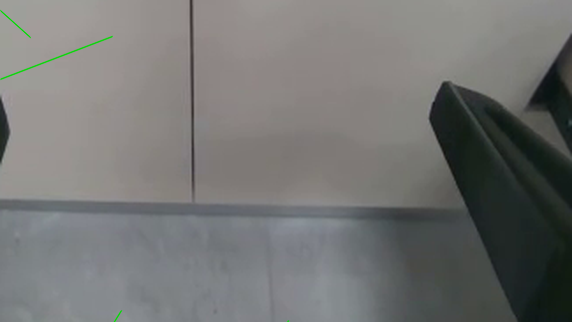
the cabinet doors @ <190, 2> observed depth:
56 centimeters
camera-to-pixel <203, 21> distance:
58 centimeters
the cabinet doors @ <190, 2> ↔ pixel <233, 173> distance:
29 centimeters
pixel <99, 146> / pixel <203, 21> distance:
24 centimeters
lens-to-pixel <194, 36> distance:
59 centimeters
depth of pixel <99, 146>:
72 centimeters
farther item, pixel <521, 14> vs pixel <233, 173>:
Pixel <233, 173>
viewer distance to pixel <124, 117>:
68 centimeters
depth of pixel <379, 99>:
70 centimeters
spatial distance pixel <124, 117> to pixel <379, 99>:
30 centimeters
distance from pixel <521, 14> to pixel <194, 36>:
33 centimeters
